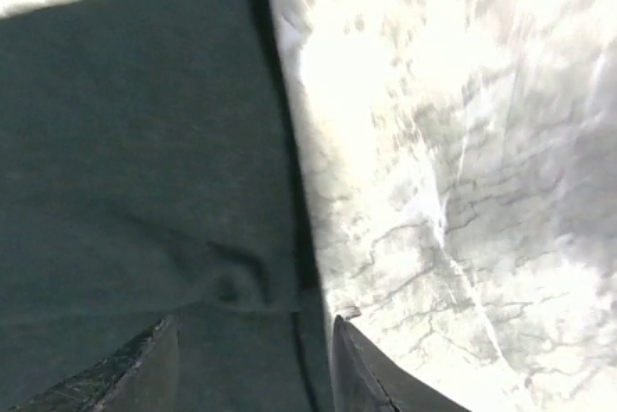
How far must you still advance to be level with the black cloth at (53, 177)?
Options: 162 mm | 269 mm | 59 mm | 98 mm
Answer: 59 mm
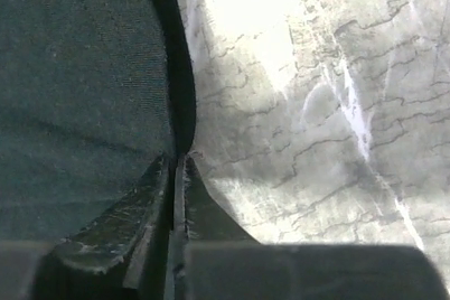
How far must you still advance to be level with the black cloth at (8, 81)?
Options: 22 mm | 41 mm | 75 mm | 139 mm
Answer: 22 mm
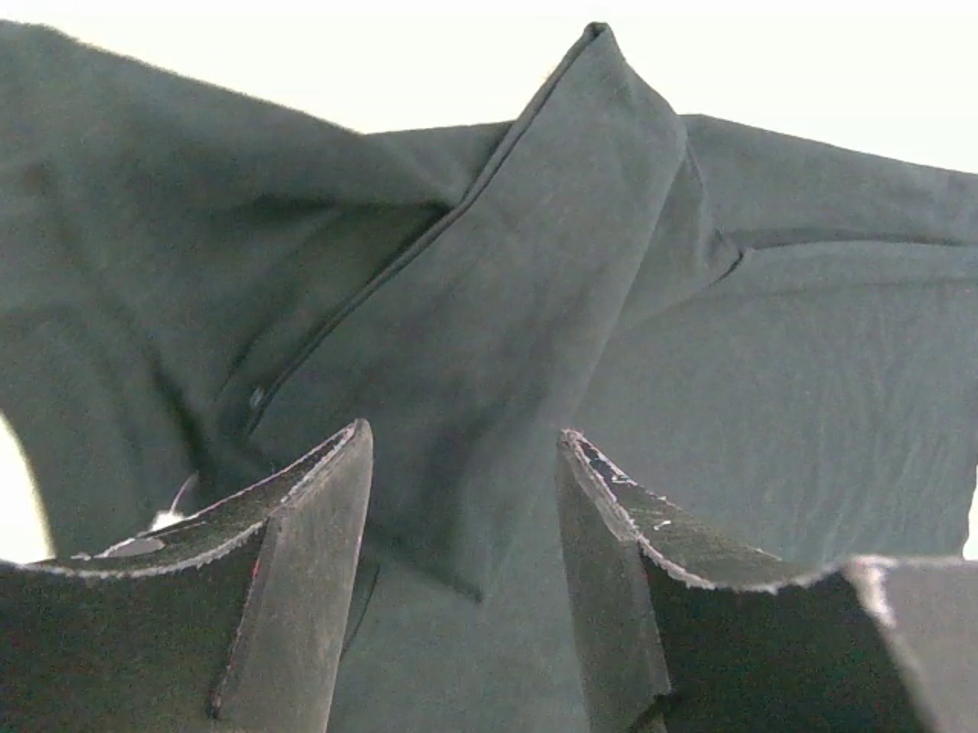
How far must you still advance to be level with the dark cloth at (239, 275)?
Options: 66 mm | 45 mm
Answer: 45 mm
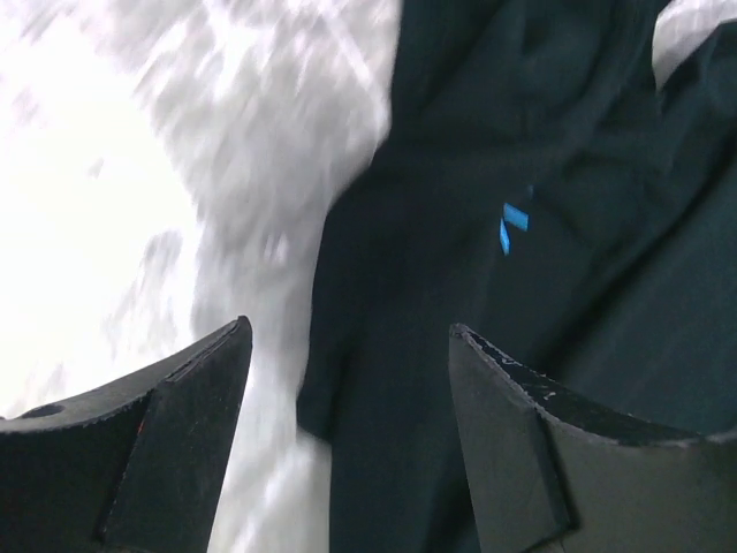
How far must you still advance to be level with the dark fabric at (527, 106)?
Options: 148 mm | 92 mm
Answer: 148 mm
